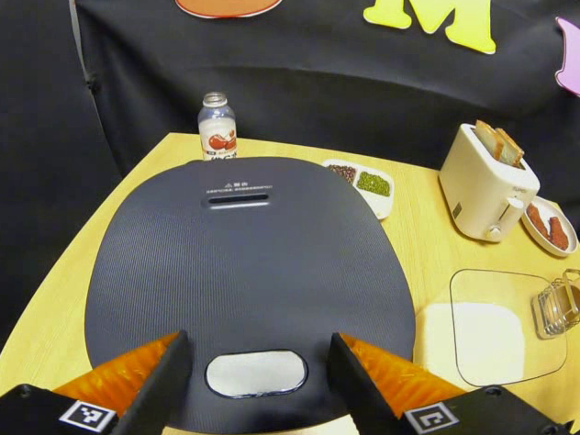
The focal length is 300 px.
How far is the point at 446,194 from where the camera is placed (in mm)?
517

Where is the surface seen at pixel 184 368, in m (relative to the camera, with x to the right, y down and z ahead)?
(-0.050, 0.084, 0.119)

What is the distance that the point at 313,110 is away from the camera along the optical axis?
2.138 feet

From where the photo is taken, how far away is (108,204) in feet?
1.50

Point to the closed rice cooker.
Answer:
[247,278]

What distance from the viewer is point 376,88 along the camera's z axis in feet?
1.95

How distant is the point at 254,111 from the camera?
2.187 feet

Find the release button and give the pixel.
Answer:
[256, 373]

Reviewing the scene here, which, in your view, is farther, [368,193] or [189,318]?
[368,193]

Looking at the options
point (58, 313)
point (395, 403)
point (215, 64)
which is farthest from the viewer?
point (215, 64)

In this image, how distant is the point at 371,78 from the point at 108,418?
71.6 centimetres

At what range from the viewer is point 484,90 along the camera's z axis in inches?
21.54

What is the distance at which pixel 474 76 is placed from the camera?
1.735ft

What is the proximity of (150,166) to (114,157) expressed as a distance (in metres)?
0.34

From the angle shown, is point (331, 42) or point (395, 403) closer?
point (395, 403)

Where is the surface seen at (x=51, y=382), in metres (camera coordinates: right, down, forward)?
(-0.284, 0.226, 0.208)

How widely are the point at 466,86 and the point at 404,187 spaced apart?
1.180 feet

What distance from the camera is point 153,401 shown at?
80mm

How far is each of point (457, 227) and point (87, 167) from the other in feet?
3.01
